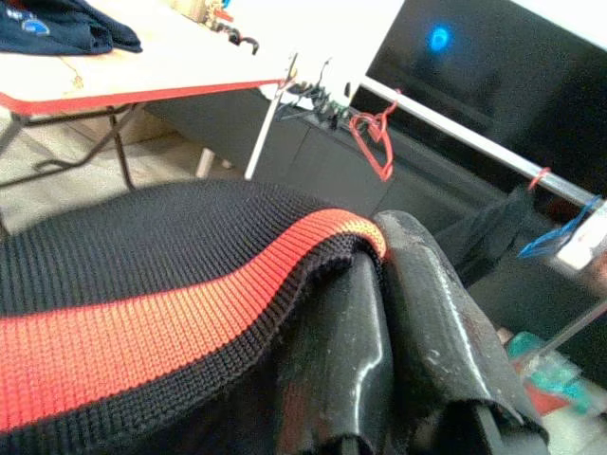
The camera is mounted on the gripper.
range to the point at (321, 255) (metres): 0.067
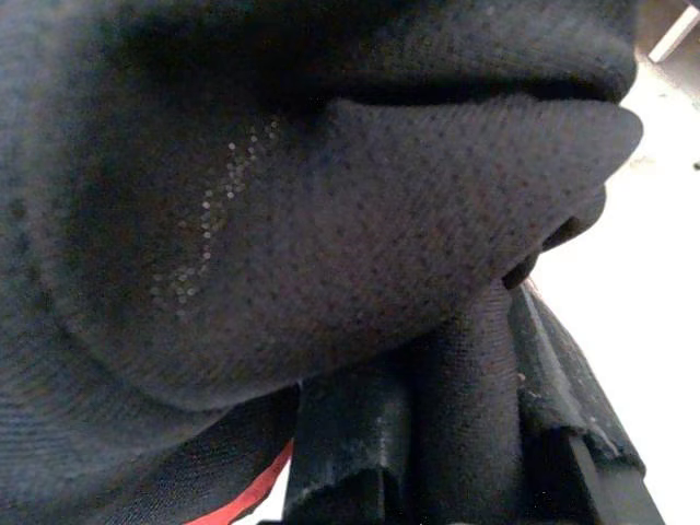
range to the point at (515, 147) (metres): 0.052
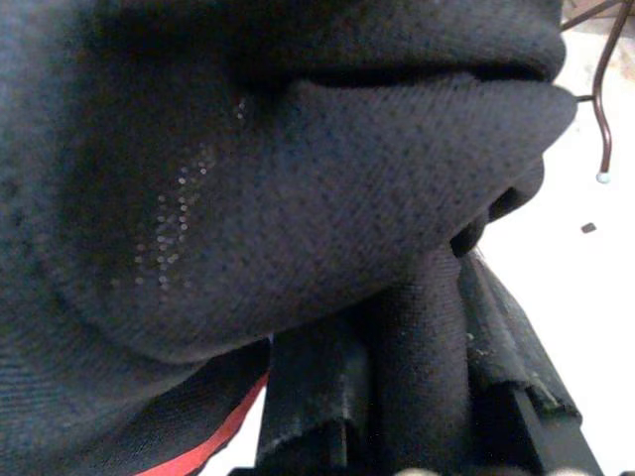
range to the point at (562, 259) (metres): 0.889
